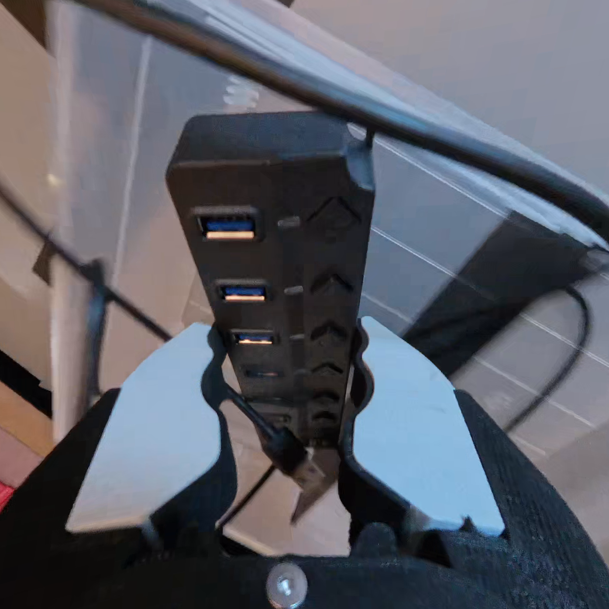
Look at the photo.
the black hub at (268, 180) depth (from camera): 3 in
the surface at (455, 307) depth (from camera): 8 in
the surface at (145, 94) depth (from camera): 7 in
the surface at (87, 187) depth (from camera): 4 in
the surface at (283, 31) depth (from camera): 3 in
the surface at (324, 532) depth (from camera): 8 in
